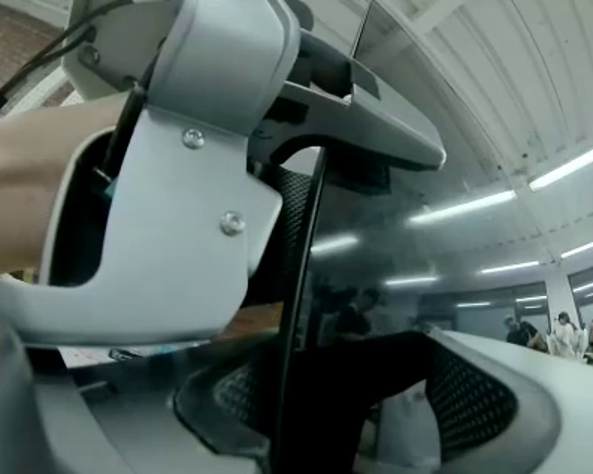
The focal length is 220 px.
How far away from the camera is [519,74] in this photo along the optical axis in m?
0.907

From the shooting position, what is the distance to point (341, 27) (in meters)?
1.182

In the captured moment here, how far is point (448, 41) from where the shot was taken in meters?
0.989

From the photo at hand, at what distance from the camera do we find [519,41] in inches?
28.59

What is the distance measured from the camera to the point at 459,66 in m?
1.104

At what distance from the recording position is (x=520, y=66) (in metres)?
0.858

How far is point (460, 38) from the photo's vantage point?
932 mm

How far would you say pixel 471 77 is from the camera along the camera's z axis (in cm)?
112.1
